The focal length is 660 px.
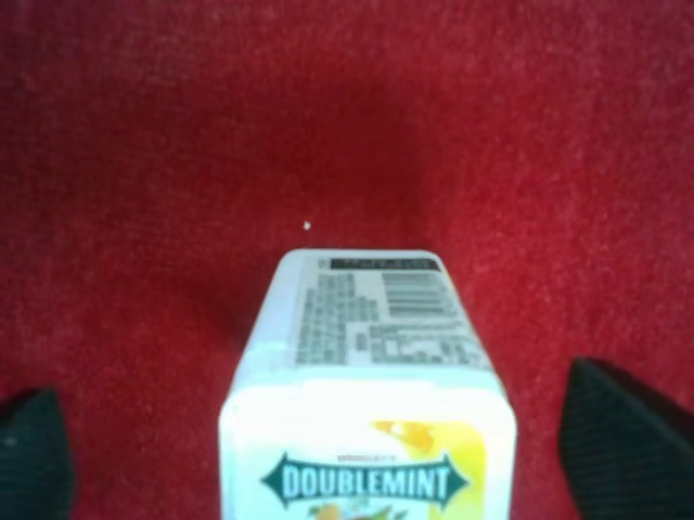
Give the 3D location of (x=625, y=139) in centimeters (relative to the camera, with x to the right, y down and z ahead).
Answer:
(6.5, -3.2, 16.0)

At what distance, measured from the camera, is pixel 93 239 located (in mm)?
166

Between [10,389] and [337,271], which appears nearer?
[337,271]

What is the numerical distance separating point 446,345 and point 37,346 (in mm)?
118

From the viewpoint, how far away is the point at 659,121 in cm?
15.9

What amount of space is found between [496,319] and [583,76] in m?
0.06

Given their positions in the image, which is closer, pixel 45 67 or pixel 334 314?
pixel 334 314

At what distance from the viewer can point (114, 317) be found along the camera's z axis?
0.17 m

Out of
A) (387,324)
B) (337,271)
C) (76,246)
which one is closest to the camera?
(387,324)

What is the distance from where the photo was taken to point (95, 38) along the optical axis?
154mm

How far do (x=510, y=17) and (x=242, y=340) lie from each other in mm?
102

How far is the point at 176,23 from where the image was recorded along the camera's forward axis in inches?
6.02

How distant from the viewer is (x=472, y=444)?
93mm

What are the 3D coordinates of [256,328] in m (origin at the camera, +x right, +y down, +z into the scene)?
(-0.017, 0.010, 0.115)

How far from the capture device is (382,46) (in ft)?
0.51

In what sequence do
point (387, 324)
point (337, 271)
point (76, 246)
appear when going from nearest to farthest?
point (387, 324), point (337, 271), point (76, 246)

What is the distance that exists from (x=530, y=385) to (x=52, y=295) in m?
0.13

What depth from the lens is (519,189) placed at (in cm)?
16.3

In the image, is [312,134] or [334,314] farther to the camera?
[312,134]

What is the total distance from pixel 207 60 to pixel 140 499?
0.391ft

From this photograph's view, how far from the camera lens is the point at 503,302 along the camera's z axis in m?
0.17

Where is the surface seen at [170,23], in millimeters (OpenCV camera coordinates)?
(-42, -57, 153)

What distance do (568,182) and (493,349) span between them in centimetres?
4.6
